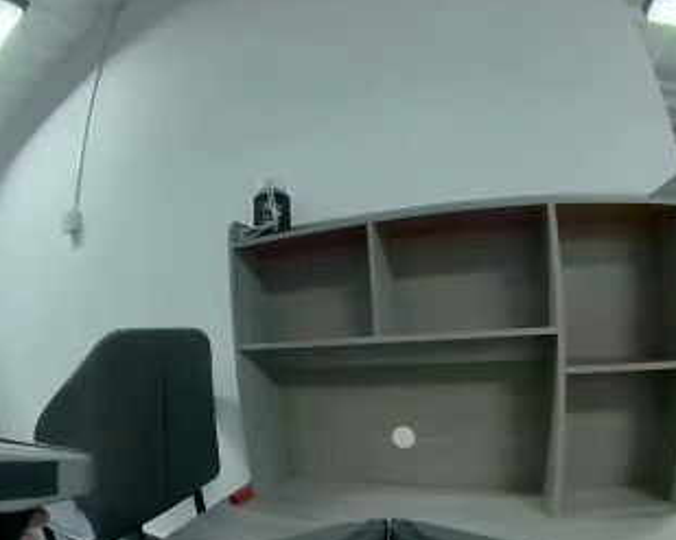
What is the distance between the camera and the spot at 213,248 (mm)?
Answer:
Approximately 909 millimeters
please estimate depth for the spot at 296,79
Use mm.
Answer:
Approximately 892 millimeters
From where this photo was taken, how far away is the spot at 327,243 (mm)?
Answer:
Approximately 719 millimeters
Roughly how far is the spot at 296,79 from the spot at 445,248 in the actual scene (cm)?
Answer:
Approximately 62.0 centimeters
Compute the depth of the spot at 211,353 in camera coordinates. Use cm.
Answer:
Approximately 77.2 centimeters
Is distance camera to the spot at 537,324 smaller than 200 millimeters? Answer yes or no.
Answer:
No
